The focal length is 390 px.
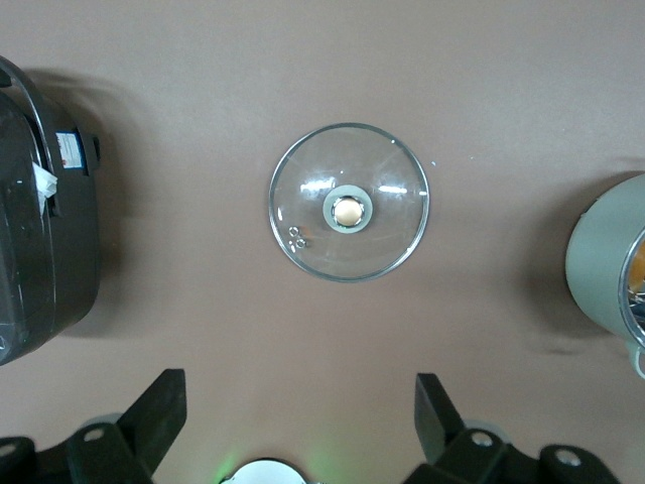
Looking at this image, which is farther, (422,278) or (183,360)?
(183,360)

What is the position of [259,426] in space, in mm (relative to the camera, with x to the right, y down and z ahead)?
(-117, 317, 687)

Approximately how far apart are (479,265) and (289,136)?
0.351 m

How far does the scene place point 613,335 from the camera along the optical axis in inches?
24.59

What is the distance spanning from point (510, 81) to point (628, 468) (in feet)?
2.255

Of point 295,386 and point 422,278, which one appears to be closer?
point 422,278

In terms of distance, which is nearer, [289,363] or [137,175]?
[137,175]

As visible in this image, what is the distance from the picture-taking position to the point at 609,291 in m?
0.489

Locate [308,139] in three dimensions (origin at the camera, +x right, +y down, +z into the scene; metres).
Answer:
(-0.025, -0.157, 0.574)

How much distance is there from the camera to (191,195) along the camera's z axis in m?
0.600

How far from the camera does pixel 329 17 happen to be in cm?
53.7

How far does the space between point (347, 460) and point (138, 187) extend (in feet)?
1.918

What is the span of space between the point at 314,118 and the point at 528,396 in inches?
22.62

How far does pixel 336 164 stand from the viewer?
58.2 centimetres

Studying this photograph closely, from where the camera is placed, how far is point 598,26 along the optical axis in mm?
528

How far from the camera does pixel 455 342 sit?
638 mm

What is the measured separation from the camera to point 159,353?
2.175 ft

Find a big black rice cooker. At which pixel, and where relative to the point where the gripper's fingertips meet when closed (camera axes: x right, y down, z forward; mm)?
[40, 253], offset (-327, -54, 295)
